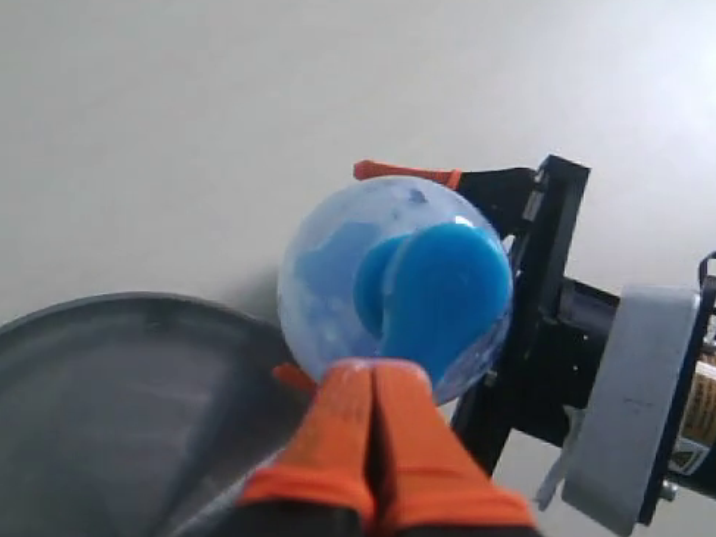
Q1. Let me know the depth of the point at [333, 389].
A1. Close to 10.6 centimetres.

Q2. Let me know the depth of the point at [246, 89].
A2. Close to 46.1 centimetres.

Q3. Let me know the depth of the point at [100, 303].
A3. Close to 38.2 centimetres.

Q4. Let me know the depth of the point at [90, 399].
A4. Close to 37.9 centimetres.

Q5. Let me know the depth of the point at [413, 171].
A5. Close to 32.3 centimetres.

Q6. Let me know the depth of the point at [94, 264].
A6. Close to 40.3 centimetres.

